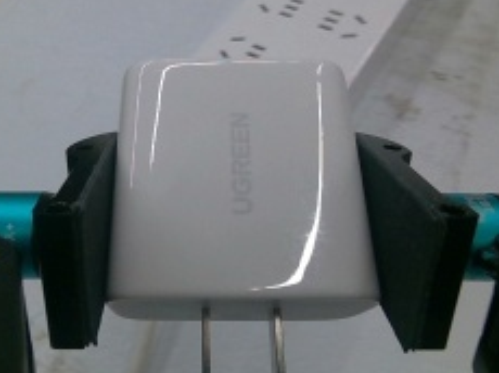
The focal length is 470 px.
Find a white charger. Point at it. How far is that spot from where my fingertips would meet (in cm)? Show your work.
Where the fingertips would meet: pixel (231, 196), depth ≈ 11.4 cm
White charger: pixel (239, 233), depth ≈ 9.0 cm
Ahead = object depth − fingertip depth = 9.0 − 11.4 = -2.4 cm
Right of the fingertips ≈ 0.0 cm
Down from the fingertips ≈ 0.5 cm
Distance = √(ahead² + right² + down²) = √((-2.4)² + 0.0² + 0.5²) = 2.5 cm
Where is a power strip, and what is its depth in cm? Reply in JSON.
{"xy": [326, 9], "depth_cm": 26.9}
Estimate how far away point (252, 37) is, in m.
0.268
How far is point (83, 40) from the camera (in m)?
0.341
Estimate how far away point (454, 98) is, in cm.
25.6
